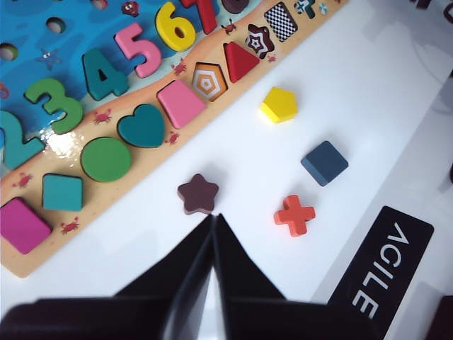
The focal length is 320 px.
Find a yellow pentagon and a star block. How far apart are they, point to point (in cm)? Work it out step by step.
Yellow pentagon: at (279, 105), depth ≈ 30.6 cm
Star block: at (197, 195), depth ≈ 26.8 cm
Offset across the image ≈ 11.1 cm
Depth offset = 30.6 − 26.8 = 3.8 cm
Straight-line distance = √(offset across the image² + depth offset²) = √(11.1² + 3.8²) = 11.7 cm
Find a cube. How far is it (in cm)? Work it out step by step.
Pixel: (325, 161)
Opposite edges: (313, 149), (336, 176)
Size in the image = √((336 − 313)² + (176 − 149)²) = 35 px
Actual size ≈ 3.2 cm
Depth = focal length × actual size ÷ size in the image = 320 × 3.2 ÷ 35 = 29.3 cm
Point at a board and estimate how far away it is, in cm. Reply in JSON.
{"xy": [42, 142], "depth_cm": 24.0}
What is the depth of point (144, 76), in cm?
27.5
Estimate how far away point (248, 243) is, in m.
0.271
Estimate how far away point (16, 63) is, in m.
0.237
